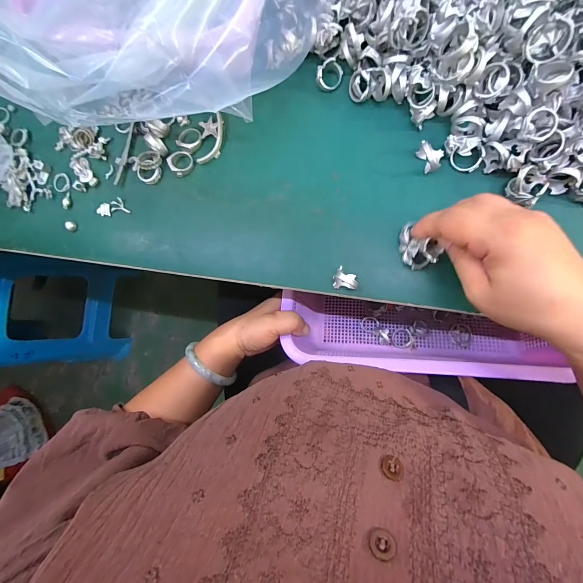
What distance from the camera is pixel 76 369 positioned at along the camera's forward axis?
1125mm

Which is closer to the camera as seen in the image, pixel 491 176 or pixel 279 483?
pixel 279 483

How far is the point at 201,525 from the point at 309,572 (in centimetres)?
5.5

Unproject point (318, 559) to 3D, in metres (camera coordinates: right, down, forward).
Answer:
(0.013, 0.126, 0.142)

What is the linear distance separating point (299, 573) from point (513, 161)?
0.309 m

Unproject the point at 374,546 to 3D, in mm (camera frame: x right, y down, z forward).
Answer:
(40, 124, 147)

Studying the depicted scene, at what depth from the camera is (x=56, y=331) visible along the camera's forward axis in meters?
1.050

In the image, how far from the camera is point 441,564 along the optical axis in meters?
0.138

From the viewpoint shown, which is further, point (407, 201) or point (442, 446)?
point (407, 201)

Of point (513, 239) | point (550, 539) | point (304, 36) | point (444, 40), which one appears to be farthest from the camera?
point (304, 36)

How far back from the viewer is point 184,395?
1.046ft

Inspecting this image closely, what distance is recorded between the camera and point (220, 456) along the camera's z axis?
0.176 meters

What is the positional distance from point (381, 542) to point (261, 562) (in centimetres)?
5.9

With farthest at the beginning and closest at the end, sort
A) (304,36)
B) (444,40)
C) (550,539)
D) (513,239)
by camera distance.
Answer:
(304,36)
(444,40)
(513,239)
(550,539)

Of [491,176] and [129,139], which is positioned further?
[129,139]

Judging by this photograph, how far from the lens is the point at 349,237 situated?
281mm

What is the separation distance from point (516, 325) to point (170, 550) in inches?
8.94

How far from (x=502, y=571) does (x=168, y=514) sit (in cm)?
15.7

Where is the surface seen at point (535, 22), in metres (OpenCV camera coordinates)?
(0.170, -0.187, 0.210)

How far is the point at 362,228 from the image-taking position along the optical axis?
11.01 inches

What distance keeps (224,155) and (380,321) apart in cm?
26.6

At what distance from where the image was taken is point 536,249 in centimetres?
17.8

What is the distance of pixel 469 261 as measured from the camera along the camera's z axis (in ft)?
0.691
